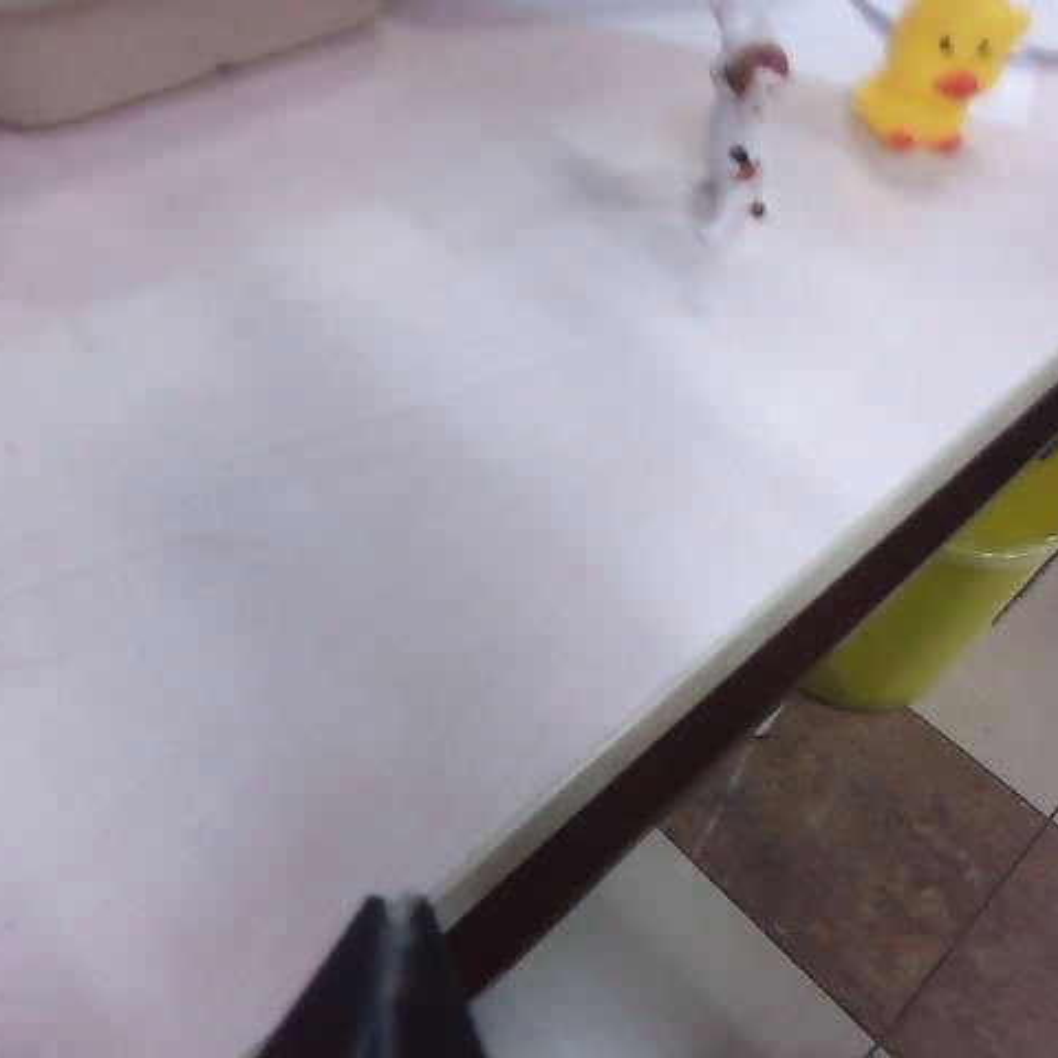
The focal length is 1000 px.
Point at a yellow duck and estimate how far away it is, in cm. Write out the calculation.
Position in the image: (948, 49)
Opposite edges: (889, 40), (979, 91)
Size in the image = √((979 − 889)² + (91 − 40)²) = 103 px
Real size ≈ 3.3 cm
Depth = focal length × real size ÷ size in the image = 1000 × 3.3 ÷ 103 = 32.0 cm
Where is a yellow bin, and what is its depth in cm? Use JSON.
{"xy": [913, 638], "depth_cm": 92.3}
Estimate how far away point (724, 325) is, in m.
0.269
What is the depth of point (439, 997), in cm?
8.1
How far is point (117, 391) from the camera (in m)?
0.240
